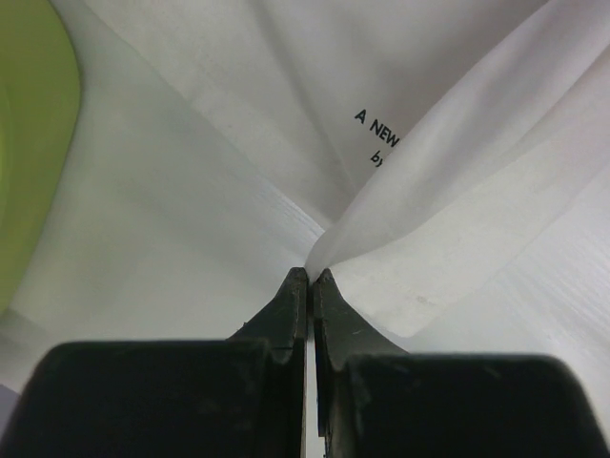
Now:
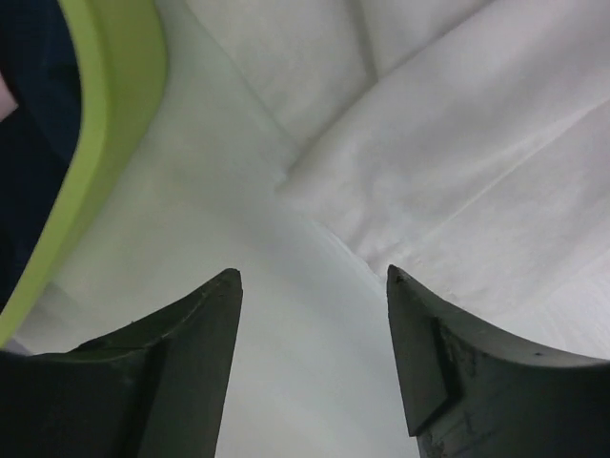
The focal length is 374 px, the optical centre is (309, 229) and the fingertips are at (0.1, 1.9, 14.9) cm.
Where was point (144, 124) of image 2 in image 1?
[63, 134]
